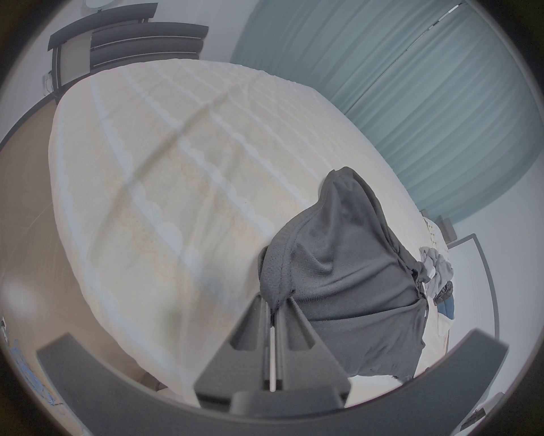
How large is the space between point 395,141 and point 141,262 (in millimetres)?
1695

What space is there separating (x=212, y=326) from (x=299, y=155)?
0.885 feet

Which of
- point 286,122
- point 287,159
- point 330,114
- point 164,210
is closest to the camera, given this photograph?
point 164,210

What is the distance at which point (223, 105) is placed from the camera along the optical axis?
21.9 centimetres

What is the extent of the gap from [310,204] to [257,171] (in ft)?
0.286

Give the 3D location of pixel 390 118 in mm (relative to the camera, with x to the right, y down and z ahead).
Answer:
(1048, -873, 908)

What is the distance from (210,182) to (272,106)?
30.0 cm

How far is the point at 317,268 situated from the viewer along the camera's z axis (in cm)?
14.8

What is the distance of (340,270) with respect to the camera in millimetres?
169

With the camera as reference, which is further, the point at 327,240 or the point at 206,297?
the point at 327,240

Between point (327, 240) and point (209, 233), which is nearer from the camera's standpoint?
point (209, 233)

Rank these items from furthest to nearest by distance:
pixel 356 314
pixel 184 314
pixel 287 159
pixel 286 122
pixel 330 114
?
pixel 330 114
pixel 286 122
pixel 287 159
pixel 356 314
pixel 184 314

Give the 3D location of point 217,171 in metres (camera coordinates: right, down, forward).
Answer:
(-0.061, -0.052, 0.155)

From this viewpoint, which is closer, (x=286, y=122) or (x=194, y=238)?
(x=194, y=238)

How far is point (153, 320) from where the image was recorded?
0.075m

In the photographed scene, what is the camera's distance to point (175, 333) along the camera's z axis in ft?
0.257

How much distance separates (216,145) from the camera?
0.171 m

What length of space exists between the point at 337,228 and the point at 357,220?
0.070 meters

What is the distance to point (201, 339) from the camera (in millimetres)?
85

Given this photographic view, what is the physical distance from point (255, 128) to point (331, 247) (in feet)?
0.729

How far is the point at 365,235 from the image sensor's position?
232mm

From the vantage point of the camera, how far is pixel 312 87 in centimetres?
110.5

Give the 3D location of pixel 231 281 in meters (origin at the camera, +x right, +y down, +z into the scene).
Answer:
(-0.033, 0.054, 0.116)
